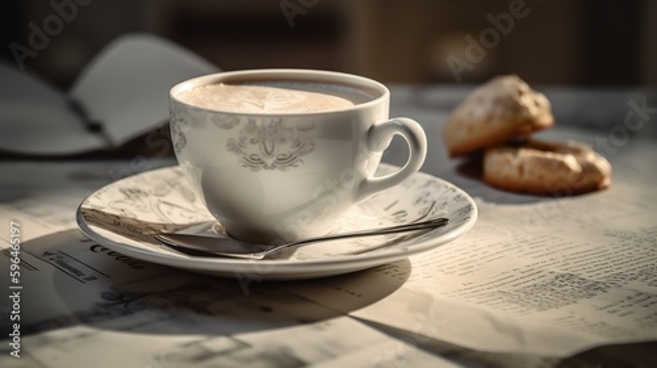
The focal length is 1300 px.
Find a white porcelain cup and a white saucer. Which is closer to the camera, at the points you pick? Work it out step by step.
White porcelain cup: pixel (288, 154), depth ≈ 49.1 cm
White saucer: pixel (183, 208), depth ≈ 55.8 cm
Compare the depths: 49.1 < 55.8
Closer: white porcelain cup
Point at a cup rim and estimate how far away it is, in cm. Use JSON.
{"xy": [287, 76], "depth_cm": 56.0}
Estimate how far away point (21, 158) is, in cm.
66.7
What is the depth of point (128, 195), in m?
0.547
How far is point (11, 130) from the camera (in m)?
0.696
